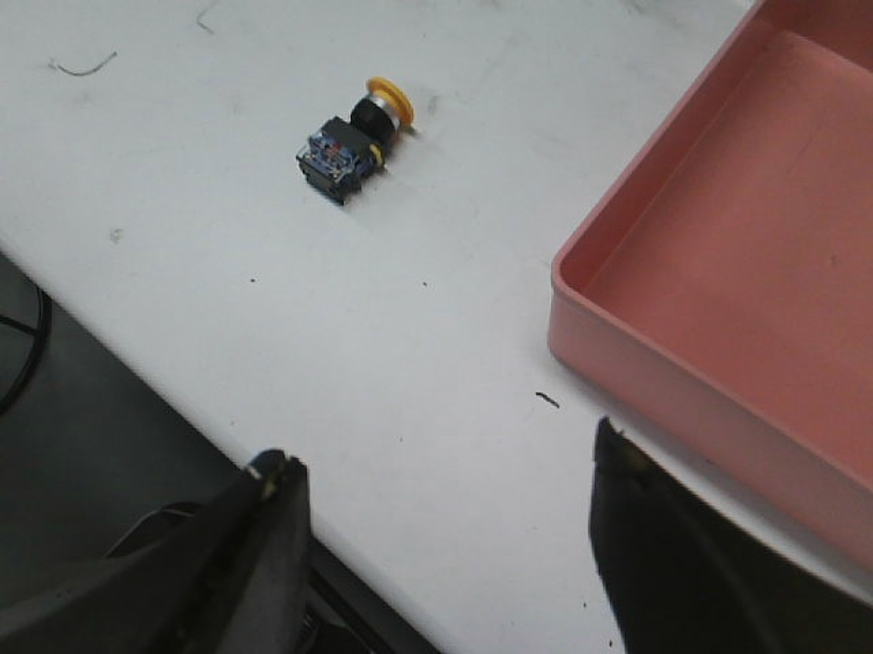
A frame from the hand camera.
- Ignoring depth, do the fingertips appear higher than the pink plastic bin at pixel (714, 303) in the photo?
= nope
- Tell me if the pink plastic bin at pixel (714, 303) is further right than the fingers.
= yep
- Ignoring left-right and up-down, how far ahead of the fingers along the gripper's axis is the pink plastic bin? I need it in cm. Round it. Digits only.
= 28
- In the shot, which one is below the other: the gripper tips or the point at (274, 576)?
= the point at (274, 576)
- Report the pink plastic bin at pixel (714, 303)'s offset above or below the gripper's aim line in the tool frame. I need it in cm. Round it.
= down: 6
